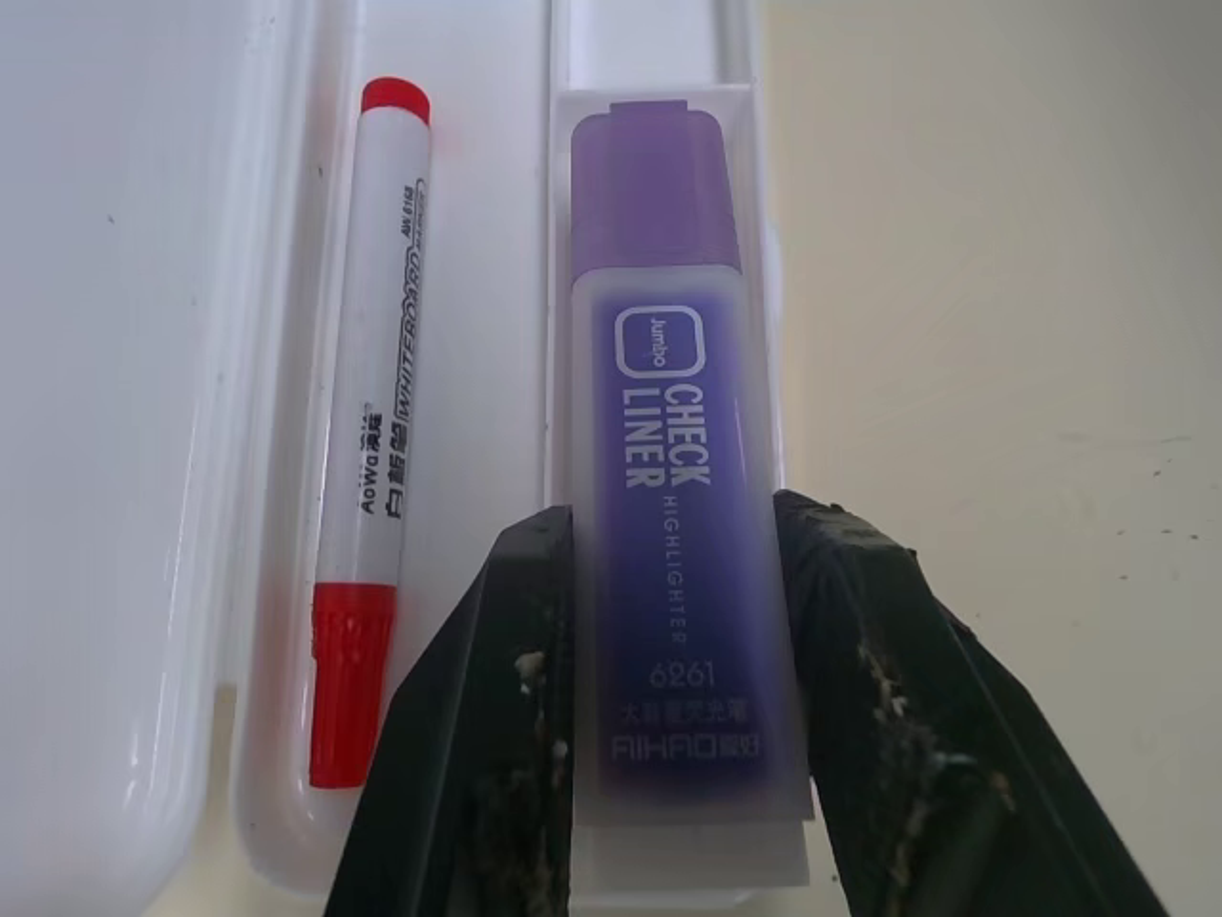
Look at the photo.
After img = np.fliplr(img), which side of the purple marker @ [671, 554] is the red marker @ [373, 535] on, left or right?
right
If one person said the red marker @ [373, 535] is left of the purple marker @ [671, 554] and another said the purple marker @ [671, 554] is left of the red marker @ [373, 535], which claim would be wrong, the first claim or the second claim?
the second claim
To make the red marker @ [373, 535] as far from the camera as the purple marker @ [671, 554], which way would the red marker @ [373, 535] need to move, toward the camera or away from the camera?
toward the camera
